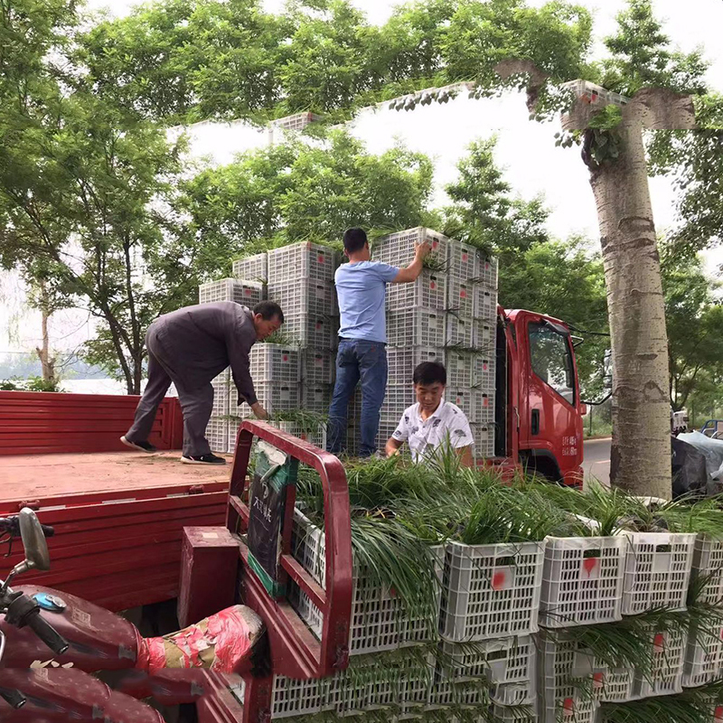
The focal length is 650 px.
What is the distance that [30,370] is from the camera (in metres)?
17.6

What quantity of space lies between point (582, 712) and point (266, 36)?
21.9 meters

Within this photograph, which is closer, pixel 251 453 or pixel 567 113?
pixel 251 453

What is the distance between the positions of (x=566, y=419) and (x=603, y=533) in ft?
16.0

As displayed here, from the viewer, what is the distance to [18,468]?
4.05 meters

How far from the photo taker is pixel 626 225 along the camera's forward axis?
6.93 meters

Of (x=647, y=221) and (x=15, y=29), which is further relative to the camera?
(x=15, y=29)

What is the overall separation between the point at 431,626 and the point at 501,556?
36 cm

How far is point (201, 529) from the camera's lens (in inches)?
123

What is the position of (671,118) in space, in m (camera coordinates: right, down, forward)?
(3.71, -2.91, 7.84)

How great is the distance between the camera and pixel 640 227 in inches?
271

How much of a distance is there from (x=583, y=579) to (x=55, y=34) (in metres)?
16.0

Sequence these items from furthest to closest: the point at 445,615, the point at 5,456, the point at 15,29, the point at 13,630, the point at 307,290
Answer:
1. the point at 15,29
2. the point at 307,290
3. the point at 5,456
4. the point at 445,615
5. the point at 13,630

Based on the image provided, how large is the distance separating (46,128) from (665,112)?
37.3ft

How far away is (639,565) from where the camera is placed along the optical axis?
276 centimetres

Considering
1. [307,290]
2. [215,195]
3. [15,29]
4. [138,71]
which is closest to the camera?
[307,290]

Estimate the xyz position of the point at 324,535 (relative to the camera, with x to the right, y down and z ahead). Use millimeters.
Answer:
(-112, 531, 1994)

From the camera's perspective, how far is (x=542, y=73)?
8508mm

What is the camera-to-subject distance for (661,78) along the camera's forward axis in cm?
959

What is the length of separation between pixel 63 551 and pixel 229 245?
47.9 feet

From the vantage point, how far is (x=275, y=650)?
2283 mm

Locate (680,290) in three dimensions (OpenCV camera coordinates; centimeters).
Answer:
(1142, -254, 2338)

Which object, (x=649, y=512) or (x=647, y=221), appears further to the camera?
(x=647, y=221)
